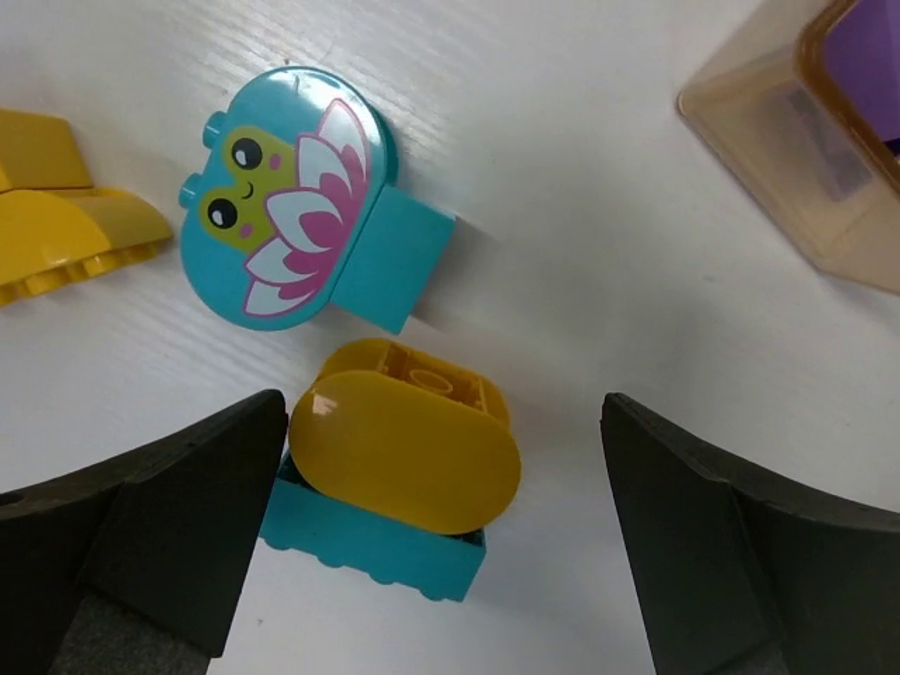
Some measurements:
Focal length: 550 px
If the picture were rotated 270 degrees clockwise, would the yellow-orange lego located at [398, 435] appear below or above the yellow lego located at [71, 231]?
above
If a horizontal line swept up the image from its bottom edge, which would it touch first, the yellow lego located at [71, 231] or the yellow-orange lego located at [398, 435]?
the yellow-orange lego
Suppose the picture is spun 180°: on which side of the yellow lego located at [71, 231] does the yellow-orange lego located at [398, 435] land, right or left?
left
